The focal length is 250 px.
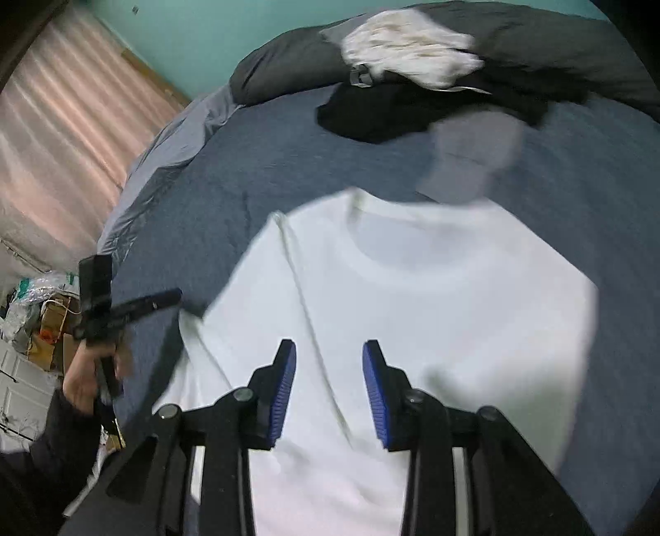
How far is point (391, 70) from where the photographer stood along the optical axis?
29.8 centimetres

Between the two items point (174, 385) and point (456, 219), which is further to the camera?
point (174, 385)

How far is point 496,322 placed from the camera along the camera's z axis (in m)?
0.174

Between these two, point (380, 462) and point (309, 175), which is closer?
point (380, 462)

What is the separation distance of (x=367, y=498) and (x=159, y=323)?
47.2 cm

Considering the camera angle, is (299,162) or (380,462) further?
(299,162)

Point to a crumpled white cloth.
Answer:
(408, 44)

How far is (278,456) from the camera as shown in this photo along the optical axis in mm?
209

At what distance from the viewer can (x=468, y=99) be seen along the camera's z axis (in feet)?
0.945

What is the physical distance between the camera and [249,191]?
0.479 metres

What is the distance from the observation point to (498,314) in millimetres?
176

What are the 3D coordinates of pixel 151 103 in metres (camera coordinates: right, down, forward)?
(-1.147, -1.160, 1.023)

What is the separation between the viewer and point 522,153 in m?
0.229

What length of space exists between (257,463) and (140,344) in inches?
16.01

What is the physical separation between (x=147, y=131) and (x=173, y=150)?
0.666m

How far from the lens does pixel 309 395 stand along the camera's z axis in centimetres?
22.8

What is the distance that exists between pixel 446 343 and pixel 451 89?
0.357 metres

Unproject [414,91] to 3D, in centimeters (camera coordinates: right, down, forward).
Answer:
(13.0, -29.0, 28.9)

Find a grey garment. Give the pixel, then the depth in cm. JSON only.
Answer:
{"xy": [469, 161], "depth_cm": 26.2}

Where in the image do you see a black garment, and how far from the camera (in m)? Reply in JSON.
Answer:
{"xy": [397, 110], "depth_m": 0.312}
